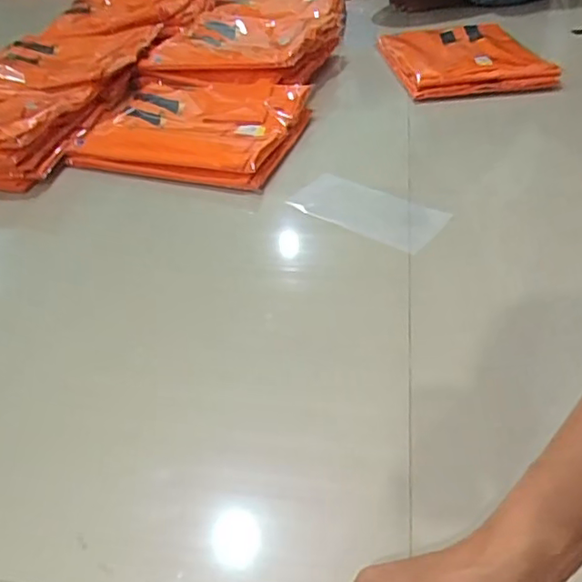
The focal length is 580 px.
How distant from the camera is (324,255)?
78.5 centimetres

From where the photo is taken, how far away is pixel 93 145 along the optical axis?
891 mm

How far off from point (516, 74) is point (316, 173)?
0.47 m

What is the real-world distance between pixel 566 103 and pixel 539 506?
38.02 inches

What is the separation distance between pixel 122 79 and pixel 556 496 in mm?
1035

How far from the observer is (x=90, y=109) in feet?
3.20

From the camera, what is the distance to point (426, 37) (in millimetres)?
1260

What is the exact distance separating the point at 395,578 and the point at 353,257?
1.561 ft

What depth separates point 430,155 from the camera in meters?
1.02

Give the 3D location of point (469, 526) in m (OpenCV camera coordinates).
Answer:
(0.140, 0.184, 0.450)

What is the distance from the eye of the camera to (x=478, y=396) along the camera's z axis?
1.816ft

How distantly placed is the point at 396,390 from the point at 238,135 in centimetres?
46.9

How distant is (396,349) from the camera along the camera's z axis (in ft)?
2.27

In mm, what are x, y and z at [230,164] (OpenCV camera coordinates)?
(-89, -187, 848)

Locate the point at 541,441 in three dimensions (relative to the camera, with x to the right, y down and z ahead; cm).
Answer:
(21.9, 13.1, 50.3)

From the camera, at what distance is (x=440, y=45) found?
1.23 metres

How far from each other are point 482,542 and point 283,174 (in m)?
0.64

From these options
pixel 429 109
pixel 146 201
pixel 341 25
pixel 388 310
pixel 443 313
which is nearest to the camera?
pixel 443 313

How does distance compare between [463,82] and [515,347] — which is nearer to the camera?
[515,347]

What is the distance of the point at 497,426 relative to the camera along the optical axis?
517 millimetres

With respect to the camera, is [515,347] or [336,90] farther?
[336,90]

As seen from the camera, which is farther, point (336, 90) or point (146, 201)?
point (336, 90)

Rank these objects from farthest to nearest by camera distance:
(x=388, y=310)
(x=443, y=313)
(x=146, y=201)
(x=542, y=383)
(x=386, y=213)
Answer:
(x=146, y=201), (x=386, y=213), (x=388, y=310), (x=443, y=313), (x=542, y=383)
